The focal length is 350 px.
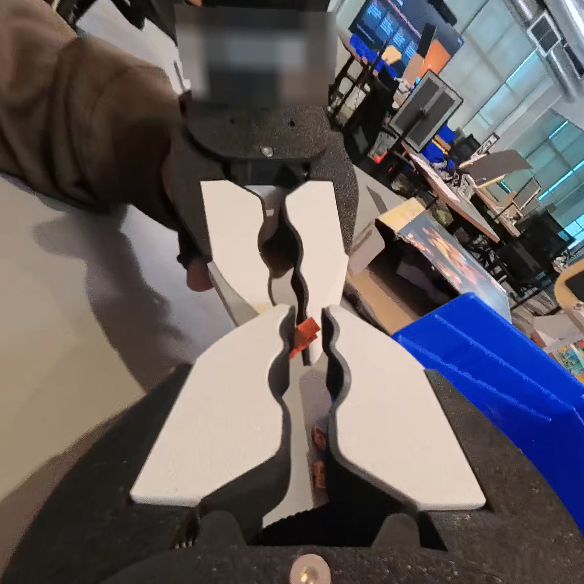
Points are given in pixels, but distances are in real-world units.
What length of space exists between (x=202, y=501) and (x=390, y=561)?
3.3cm

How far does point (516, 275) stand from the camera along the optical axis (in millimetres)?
3683

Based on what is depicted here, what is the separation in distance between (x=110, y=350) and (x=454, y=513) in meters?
0.221

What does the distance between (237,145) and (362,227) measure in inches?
19.72

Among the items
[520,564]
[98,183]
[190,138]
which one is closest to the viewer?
[520,564]

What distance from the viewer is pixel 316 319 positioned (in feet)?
0.515

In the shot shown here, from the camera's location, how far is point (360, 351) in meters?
0.100

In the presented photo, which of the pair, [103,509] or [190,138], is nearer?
[103,509]

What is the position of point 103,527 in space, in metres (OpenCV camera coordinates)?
(-0.031, 0.040, 0.056)

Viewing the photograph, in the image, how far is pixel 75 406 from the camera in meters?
0.192

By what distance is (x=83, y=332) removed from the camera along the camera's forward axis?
225 millimetres

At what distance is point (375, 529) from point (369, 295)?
430 millimetres

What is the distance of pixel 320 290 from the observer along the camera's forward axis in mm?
163

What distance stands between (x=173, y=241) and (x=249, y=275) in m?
0.196

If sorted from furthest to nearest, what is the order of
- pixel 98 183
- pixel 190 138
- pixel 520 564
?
pixel 98 183
pixel 190 138
pixel 520 564

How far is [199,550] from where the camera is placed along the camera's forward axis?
0.049 meters

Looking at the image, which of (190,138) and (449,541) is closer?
(449,541)

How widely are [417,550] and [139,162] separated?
0.880 ft

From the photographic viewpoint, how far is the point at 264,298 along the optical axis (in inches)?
6.15

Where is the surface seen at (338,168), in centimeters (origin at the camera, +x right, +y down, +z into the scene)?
(2.5, -6.3, 19.3)

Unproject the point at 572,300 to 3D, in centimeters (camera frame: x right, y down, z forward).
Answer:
(41.7, 1.6, 50.1)

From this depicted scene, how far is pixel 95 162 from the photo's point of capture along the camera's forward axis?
25.7cm

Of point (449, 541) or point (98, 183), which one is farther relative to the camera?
point (98, 183)
